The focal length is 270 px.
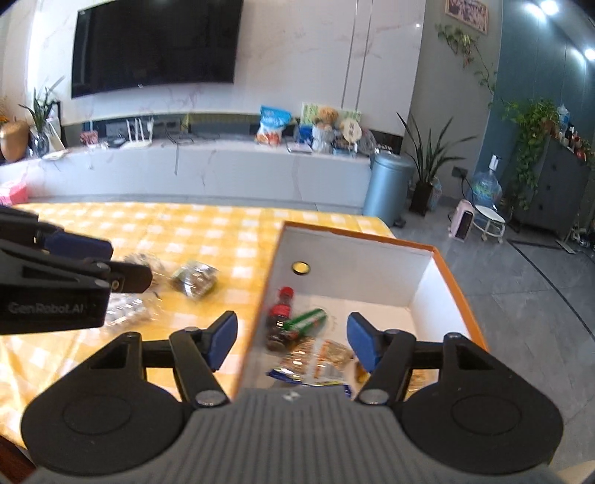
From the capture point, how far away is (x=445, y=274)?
1.004 ft

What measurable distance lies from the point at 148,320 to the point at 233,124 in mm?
1616

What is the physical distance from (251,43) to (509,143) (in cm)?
217.9

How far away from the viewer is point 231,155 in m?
1.51

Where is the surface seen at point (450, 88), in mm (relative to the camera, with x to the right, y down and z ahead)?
(1155, -1192, 1552)

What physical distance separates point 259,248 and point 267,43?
1532mm

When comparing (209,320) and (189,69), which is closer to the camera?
(209,320)

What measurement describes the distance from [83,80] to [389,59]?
2.07 metres

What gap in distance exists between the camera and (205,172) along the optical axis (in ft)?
5.05

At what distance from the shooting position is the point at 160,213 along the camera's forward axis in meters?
0.56

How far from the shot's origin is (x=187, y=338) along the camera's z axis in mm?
88

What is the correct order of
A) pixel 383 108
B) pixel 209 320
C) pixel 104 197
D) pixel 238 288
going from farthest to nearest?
pixel 383 108 → pixel 104 197 → pixel 238 288 → pixel 209 320

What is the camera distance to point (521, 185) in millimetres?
1780

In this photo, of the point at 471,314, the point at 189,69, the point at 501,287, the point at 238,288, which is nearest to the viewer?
the point at 471,314

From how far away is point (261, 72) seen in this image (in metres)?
1.47

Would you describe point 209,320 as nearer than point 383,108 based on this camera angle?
Yes

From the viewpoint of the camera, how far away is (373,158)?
4.971 feet

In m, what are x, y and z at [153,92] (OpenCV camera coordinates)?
(-0.911, -1.034, 1.443)

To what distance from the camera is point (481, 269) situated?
1.35 meters

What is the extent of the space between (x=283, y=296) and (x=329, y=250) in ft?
0.28

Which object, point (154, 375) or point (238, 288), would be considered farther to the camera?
point (238, 288)

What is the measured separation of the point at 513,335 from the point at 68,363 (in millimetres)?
1455

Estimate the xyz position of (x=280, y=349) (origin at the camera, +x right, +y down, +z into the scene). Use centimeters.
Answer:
(-1.4, 11.1, 30.7)
